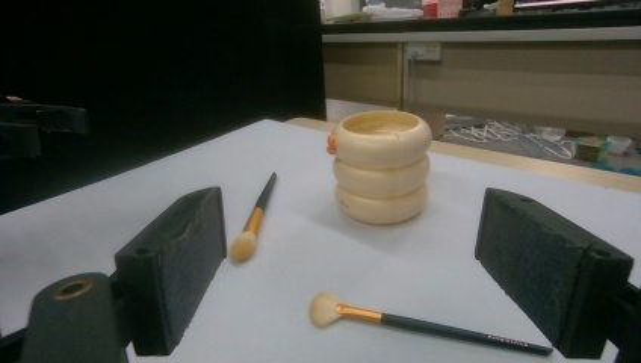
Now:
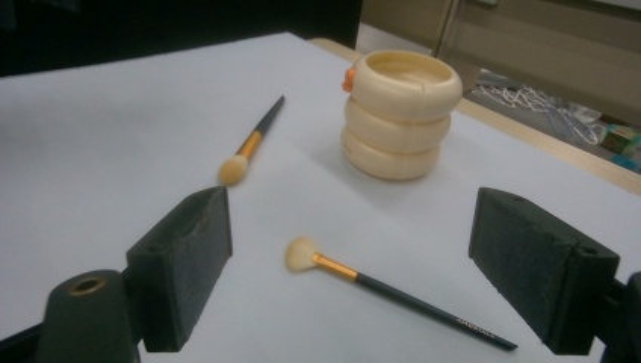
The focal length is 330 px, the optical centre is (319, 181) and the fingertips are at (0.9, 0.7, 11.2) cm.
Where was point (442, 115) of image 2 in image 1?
[420, 155]
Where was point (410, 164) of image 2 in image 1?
[404, 205]
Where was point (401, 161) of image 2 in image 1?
[395, 204]
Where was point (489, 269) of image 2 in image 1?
[496, 270]
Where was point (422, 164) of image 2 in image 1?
[414, 203]
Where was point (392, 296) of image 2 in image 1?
[422, 330]
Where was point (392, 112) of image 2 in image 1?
[375, 162]
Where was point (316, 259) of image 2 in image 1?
[340, 310]
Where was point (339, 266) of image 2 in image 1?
[363, 312]
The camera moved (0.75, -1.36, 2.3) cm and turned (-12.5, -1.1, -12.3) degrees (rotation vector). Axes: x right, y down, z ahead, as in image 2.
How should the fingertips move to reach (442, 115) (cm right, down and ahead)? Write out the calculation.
Match in image 1: (420, 155)
Lens distortion: small
Corrected for the turn = (420, 155) rotated by (12.5, 1.1, 12.3) degrees = (442, 105)
Parallax in y = 105 − 115 = -10 px
Pixels from centre = 105 − 181 = -76 px
Depth = (focal length × move down − pixels from centre × move ahead) ÷ parallax = (330 × (-1.36) − (-76) × 2.3) ÷ (-10) = (-448.8 − (-174.8)) ÷ (-10) = -274 ÷ (-10) = 27.4 cm
Right of the camera = (x − centre x) × depth ÷ focal length = (442 − 319) × 27.4 ÷ 330 = 10.2 cm
Down from the camera = (y − centre y) × depth ÷ focal length = (115 − 181) × 27.4 ÷ 330 = -5.5 cm
Offset = (right, down, depth) − fingertips = (10.2, -5.5, 27.4) − (0.9, 0.7, 11.2) = (9.3, -6.2, 16.2) cm
Between the fingers? no
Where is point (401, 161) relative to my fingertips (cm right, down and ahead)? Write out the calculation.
Match in image 1: (395, 204)
Lens distortion: small
Corrected for the turn = (395, 204) rotated by (12.5, 1.1, 12.3) degrees = (403, 149)
Parallax in y = 149 − 161 = -12 px
Pixels from centre = 149 − 181 = -32 px
Depth = (focal length × move down − pixels from centre × move ahead) ÷ parallax = (330 × (-1.36) − (-32) × 2.3) ÷ (-12) = (-448.8 − (-73.6)) ÷ (-12) = -375.2 ÷ (-12) = 31.3 cm
Right of the camera = (x − centre x) × depth ÷ focal length = (401 − 319) × 31.3 ÷ 330 = 7.8 cm
Down from the camera = (y − centre y) × depth ÷ focal length = (161 − 181) × 31.3 ÷ 330 = -1.9 cm
Offset = (right, down, depth) − fingertips = (7.8, -1.9, 31.3) − (0.9, 0.7, 11.2) = (6.9, -2.6, 20.1) cm
Between the fingers? no
